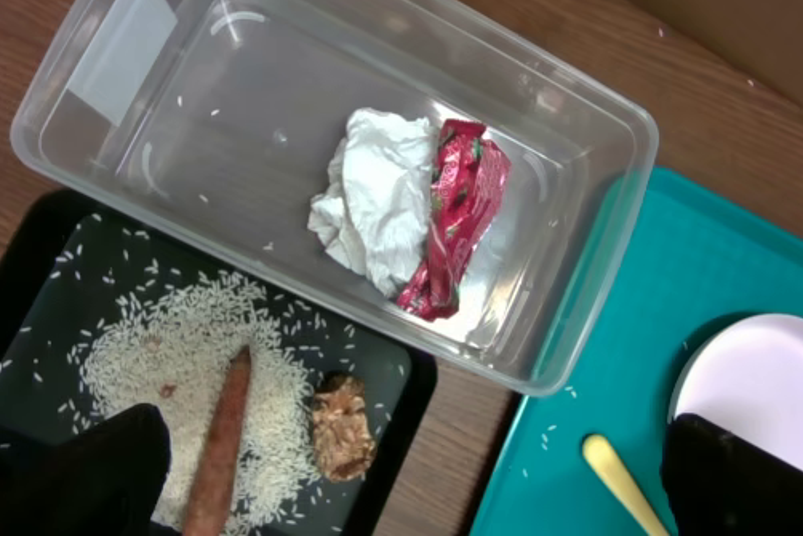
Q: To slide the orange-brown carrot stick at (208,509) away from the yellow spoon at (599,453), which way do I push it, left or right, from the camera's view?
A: Left
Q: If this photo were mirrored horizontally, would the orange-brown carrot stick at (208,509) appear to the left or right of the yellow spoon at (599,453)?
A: Right
